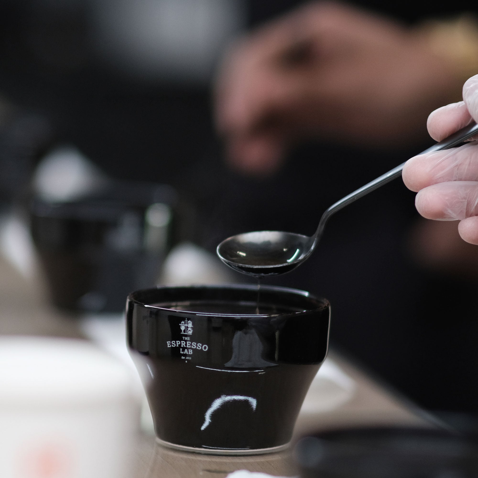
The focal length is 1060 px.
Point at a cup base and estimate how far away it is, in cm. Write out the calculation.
Position in the image: (222, 450)
Edge pixels: (155, 439), (287, 447)
Size in pixels = √((287 - 155)² + (447 - 439)²) = 132 px
Physical size ≈ 6.1 cm
Depth = focal length · physical size / size in pixels = 1060 · 6.1 / 132 = 49.0 cm
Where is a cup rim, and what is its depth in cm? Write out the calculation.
Position in the image: (233, 286)
Edge pixels: (127, 296), (328, 301)
Size in pixels = √((328 - 127)² + (301 - 296)²) = 201 px
Physical size ≈ 9.5 cm
Depth = focal length · physical size / size in pixels = 1060 · 9.5 / 201 = 50.1 cm
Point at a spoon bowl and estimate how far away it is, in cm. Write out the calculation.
Position in the image: (264, 252)
Edge pixels: (217, 253), (309, 249)
Size in pixels = √((309 - 217)² + (253 - 249)²) = 92 px
Physical size ≈ 4.5 cm
Depth = focal length · physical size / size in pixels = 1060 · 4.5 / 92 = 51.8 cm
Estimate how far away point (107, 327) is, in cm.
72.4
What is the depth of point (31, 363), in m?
0.612
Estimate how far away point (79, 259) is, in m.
0.738
